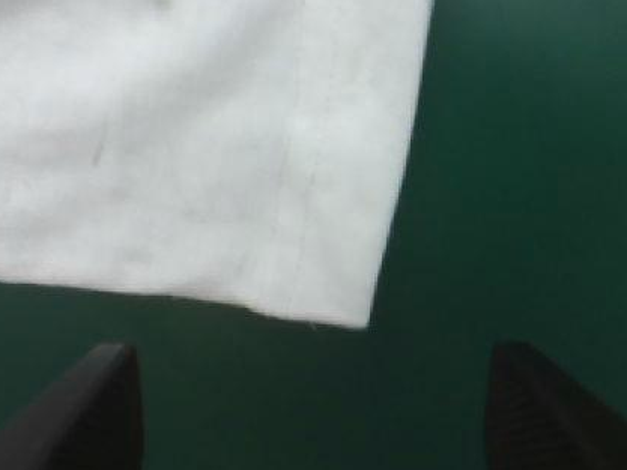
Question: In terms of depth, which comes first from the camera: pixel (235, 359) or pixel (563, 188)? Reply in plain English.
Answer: In this photo, of pixel (235, 359) and pixel (563, 188), the one closer to the camera is pixel (563, 188).

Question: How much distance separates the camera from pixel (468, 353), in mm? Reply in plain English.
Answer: The camera sees pixel (468, 353) at a depth of 169 mm.

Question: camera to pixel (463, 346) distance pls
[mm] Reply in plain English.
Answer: In camera coordinates, pixel (463, 346) has a depth of 168 mm.

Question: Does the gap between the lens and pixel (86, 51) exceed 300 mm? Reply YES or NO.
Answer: NO.

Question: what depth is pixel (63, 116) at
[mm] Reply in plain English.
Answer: From the look of it, pixel (63, 116) is 146 mm from the camera.

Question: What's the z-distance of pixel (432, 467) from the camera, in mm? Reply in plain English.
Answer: The estimated depth of pixel (432, 467) from the camera is 185 mm.

